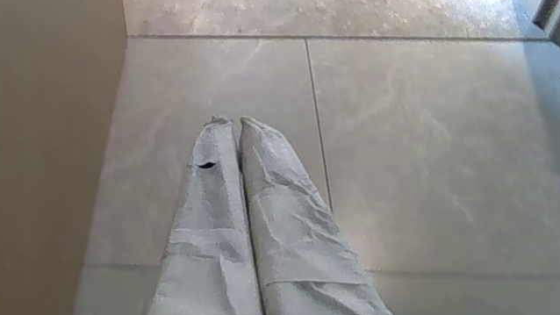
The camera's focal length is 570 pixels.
**Question:** I'd like the distance from the camera to the point at (41, 218).
[A] 31 centimeters
[B] 64 centimeters
**Answer:** B

**Question:** I'd like the distance from the camera to the point at (146, 108).
[A] 13 centimeters
[B] 26 centimeters
[C] 111 centimeters
[D] 54 centimeters
**Answer:** C

**Question:** I'd like the distance from the camera to the point at (100, 72).
[A] 197 centimeters
[B] 139 centimeters
[C] 99 centimeters
**Answer:** C

**Question:** I'd like the distance from the camera to the point at (425, 138).
[A] 112 centimeters
[B] 208 centimeters
**Answer:** A

**Question:** I'd like the distance from the camera to the point at (499, 297).
[A] 840 centimeters
[B] 398 centimeters
[C] 90 centimeters
[D] 189 centimeters
**Answer:** C

**Question:** I'd like the distance from the camera to the point at (36, 144).
[A] 62 centimeters
[B] 30 centimeters
**Answer:** A

